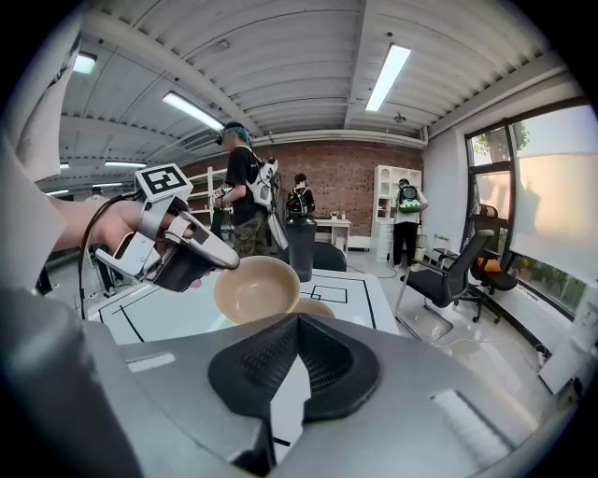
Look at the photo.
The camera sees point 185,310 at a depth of 0.28 m.
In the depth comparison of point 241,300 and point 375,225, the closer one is point 241,300.
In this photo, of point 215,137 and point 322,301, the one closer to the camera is point 322,301.
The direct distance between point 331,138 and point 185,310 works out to 3.42 m.
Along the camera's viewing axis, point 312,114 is 2.23 m out.
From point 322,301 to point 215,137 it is 3.73 m.
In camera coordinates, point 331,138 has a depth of 2.54 m.
